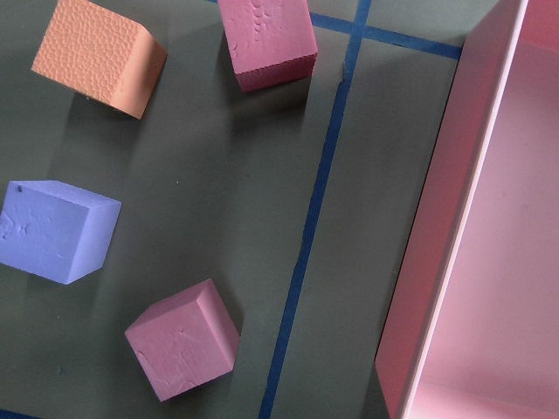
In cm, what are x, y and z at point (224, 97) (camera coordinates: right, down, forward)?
(-4.7, -9.3, 33.8)

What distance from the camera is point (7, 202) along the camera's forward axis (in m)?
0.287

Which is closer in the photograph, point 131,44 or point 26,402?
point 131,44

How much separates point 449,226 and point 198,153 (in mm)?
204

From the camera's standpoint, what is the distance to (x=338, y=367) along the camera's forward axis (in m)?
0.354

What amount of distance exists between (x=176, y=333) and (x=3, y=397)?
0.649 ft

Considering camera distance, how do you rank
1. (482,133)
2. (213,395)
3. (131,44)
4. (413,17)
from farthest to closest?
(213,395)
(413,17)
(131,44)
(482,133)

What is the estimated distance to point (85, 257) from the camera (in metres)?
0.308

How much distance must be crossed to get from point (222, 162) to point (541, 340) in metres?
0.315

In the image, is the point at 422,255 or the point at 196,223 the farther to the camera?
the point at 196,223

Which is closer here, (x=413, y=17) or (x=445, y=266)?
(x=445, y=266)

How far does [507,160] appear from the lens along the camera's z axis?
13.34 inches

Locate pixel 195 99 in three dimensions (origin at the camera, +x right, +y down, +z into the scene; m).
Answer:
(-0.071, -0.091, 0.338)

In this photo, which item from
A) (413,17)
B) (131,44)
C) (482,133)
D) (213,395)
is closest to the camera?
(482,133)

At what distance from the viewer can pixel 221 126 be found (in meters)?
0.340

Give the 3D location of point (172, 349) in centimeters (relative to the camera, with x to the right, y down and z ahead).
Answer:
(-7.9, 10.3, 29.5)

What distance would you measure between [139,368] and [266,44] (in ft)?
0.950

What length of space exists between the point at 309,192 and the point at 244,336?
13.8 centimetres

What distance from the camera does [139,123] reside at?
13.37 inches

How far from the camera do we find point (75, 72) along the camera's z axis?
27.9cm

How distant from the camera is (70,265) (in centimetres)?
29.1

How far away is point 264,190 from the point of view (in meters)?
0.343

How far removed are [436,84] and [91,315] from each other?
35.5 cm
